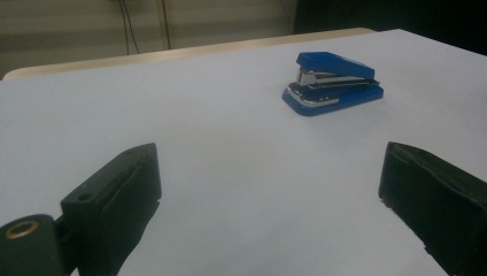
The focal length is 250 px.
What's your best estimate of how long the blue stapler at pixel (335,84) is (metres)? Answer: around 0.112 m
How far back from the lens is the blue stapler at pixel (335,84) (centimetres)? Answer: around 30.0 cm
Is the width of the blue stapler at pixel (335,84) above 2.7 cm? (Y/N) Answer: Y
